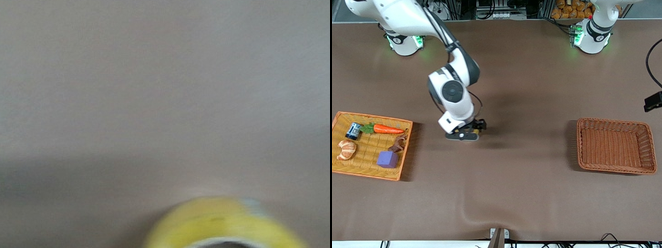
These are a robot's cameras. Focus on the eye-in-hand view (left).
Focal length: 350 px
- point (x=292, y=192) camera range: 23.0 centimeters
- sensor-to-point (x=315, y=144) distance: 23.0 centimeters
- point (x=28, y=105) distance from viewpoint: 23.7 centimeters
